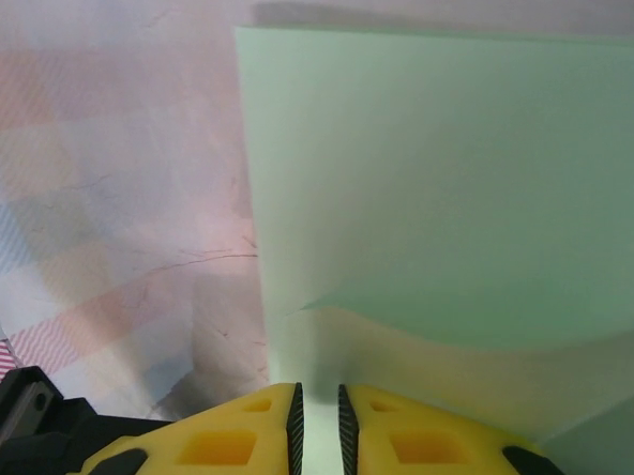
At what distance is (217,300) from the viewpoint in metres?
0.115

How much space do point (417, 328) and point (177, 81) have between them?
7.0 centimetres

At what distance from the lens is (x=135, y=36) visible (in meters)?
0.094

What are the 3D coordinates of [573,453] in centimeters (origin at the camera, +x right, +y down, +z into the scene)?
(3.8, 3.2, 6.0)

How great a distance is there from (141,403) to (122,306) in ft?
0.227

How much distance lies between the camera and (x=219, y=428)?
6.9 cm

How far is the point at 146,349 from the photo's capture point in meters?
0.173

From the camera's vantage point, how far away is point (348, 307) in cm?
8.0

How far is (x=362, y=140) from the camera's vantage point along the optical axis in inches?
2.55

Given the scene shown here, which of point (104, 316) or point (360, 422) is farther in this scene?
point (104, 316)

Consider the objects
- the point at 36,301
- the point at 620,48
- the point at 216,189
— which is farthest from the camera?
the point at 36,301

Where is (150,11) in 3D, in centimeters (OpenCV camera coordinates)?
(-3.4, -4.7, 8.7)

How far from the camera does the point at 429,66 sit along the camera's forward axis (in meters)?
0.054

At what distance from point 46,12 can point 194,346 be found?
0.351 ft

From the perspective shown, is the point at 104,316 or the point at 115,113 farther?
the point at 104,316

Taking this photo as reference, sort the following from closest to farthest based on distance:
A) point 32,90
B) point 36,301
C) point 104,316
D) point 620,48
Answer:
point 620,48 → point 32,90 → point 104,316 → point 36,301

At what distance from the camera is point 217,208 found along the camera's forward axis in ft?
0.321

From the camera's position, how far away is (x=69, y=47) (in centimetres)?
11.7

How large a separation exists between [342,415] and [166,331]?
0.286 ft

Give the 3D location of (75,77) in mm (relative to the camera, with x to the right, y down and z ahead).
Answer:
(-70, -46, 122)

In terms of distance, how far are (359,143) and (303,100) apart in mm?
13

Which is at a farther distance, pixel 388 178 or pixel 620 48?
pixel 388 178

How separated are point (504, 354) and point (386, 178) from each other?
3.2cm
